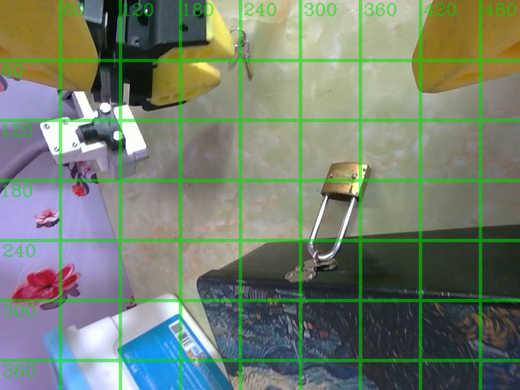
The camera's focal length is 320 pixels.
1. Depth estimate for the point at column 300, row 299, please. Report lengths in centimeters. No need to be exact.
19 cm
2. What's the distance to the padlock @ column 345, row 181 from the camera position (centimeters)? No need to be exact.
22 cm
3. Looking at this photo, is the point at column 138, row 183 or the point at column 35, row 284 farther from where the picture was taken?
The point at column 35, row 284
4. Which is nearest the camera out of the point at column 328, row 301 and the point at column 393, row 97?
The point at column 328, row 301
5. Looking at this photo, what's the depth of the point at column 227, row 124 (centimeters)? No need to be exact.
32 cm
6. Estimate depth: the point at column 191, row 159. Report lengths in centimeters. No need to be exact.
39 cm
